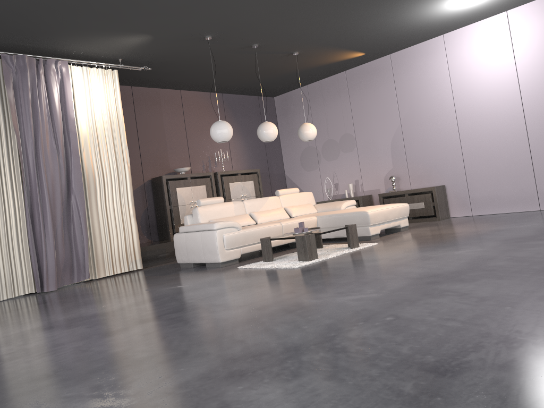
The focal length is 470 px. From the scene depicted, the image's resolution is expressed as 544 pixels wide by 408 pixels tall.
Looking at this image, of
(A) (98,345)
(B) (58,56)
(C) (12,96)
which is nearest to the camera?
(A) (98,345)

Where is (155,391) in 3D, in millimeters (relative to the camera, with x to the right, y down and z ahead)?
(-459, 828, 1852)

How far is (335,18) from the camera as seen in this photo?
633 centimetres

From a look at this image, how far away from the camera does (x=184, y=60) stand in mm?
7181

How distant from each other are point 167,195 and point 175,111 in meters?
1.72

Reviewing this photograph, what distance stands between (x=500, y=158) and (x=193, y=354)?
6403 millimetres

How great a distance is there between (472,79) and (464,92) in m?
0.24

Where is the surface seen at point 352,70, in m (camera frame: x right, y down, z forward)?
(1.54, -2.11, 9.03)

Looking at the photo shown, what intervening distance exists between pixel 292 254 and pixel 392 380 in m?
4.03

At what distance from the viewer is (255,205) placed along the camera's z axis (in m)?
6.86

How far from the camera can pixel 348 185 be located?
9.28 meters

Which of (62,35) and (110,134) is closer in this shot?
(62,35)

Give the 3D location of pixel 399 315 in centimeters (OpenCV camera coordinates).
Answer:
(66, 70, 243)

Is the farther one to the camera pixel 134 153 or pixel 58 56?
pixel 134 153

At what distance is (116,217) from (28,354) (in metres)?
3.79

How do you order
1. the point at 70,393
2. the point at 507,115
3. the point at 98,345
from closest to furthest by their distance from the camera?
the point at 70,393, the point at 98,345, the point at 507,115

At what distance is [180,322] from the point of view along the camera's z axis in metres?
2.98

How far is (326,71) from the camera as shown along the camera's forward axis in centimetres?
902

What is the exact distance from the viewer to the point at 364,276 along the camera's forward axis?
3.66 m

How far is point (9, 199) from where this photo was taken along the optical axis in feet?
18.1

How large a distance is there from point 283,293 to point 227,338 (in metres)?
1.03

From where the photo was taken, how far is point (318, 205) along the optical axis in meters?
7.62

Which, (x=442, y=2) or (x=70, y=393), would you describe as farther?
(x=442, y=2)
